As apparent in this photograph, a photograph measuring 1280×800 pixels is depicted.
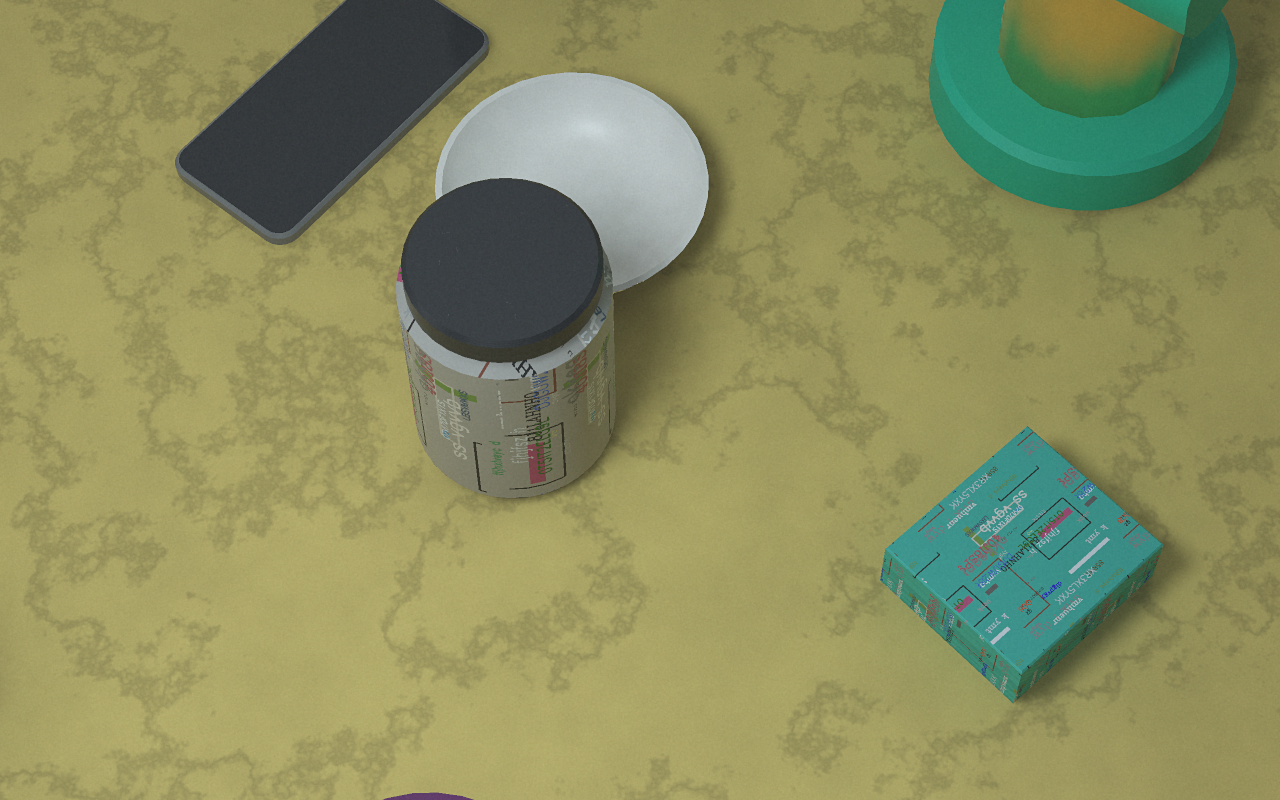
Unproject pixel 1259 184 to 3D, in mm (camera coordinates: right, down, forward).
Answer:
(280, -97, 1205)

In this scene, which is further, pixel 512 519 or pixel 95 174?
pixel 95 174

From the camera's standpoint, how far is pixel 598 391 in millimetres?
1083

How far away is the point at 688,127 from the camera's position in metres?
1.190

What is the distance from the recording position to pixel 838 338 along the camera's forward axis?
1165mm

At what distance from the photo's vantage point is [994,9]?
1211 mm

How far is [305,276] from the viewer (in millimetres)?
1182

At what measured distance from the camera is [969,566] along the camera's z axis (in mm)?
1076

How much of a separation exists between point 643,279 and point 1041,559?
0.694 feet

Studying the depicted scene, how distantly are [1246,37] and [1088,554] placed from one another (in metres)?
0.305

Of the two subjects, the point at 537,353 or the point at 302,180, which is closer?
the point at 537,353

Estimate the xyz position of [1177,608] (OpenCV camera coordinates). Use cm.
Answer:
(22.2, 8.6, 110.0)

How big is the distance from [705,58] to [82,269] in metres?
0.302

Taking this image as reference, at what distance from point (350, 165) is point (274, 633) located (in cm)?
22.9

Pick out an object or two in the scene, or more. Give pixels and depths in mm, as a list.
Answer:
- box (1020,563): 1076 mm
- jar (508,337): 1020 mm

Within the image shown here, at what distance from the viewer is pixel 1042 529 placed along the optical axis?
1084 millimetres

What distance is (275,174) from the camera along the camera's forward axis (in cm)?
120.0
